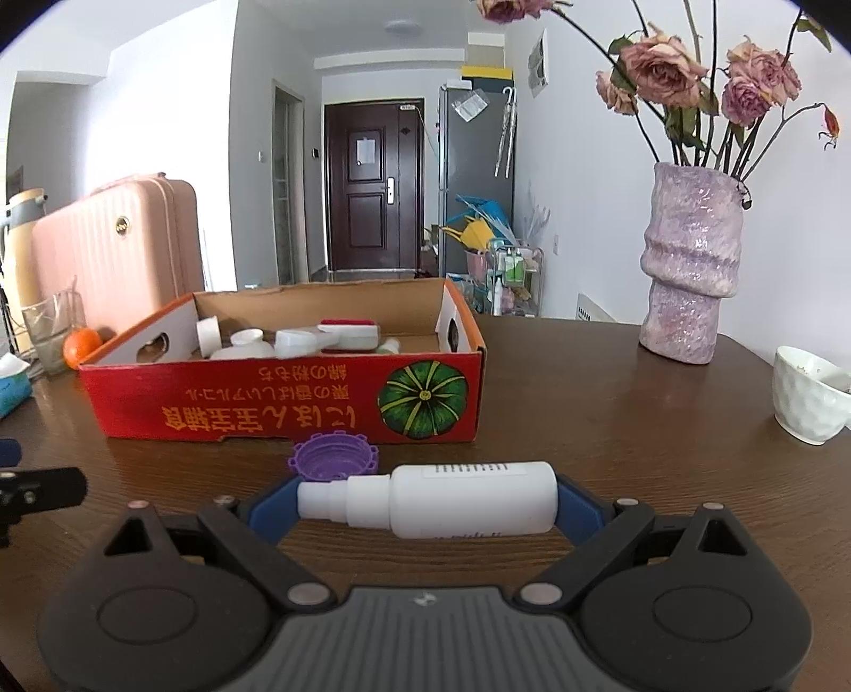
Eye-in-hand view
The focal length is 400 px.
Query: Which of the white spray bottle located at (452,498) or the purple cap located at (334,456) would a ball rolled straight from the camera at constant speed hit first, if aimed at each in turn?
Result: The white spray bottle
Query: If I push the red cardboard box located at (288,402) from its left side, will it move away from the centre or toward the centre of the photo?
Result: Toward the centre
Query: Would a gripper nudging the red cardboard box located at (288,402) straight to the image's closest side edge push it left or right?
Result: Left
